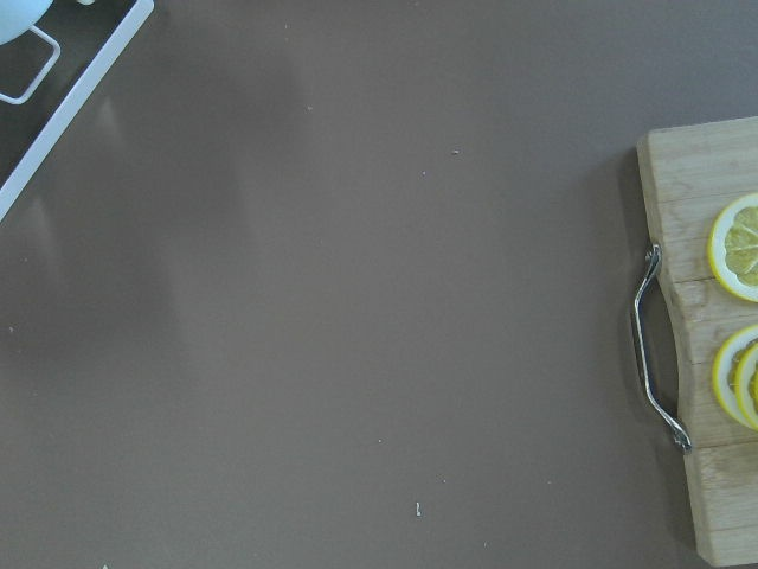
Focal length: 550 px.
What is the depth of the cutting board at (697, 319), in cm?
30.7
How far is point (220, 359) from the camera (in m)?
0.330
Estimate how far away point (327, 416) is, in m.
0.325
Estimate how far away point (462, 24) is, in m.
0.332
